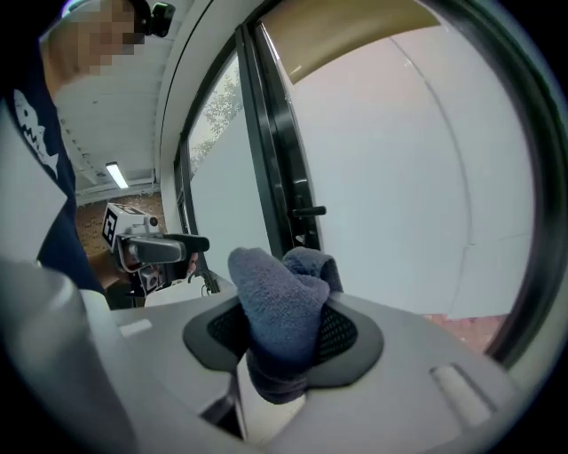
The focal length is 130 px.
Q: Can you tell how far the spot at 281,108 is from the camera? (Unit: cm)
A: The depth is 39.6 centimetres.
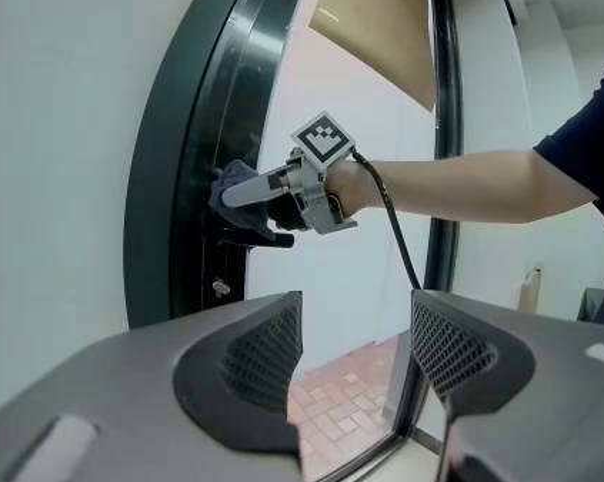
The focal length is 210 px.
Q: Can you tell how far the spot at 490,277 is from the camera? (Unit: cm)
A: The depth is 63.1 centimetres.
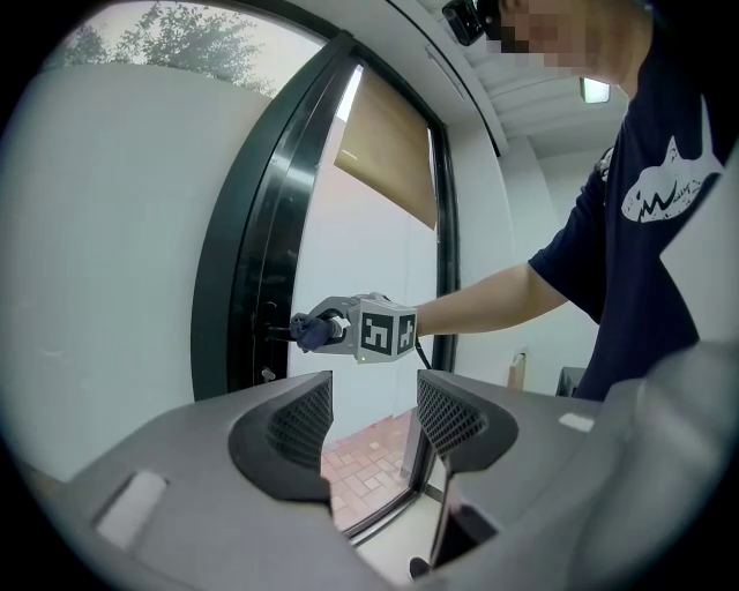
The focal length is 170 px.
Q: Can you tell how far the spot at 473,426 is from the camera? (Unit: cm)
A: The depth is 4.9 centimetres.
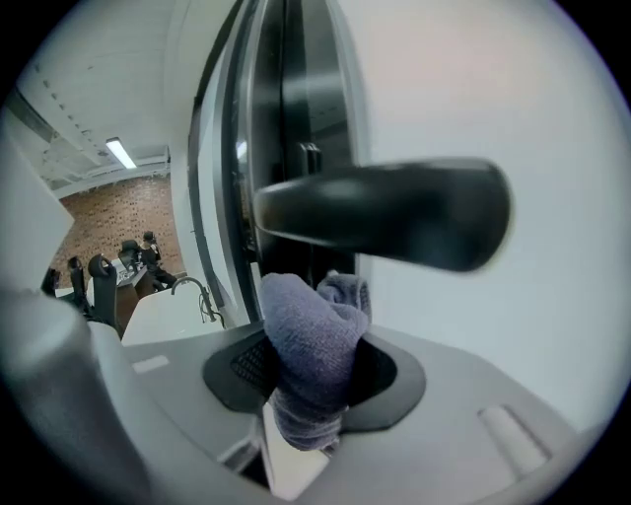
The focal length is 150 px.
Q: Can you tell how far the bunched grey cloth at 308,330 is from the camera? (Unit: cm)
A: The depth is 7.3 centimetres.
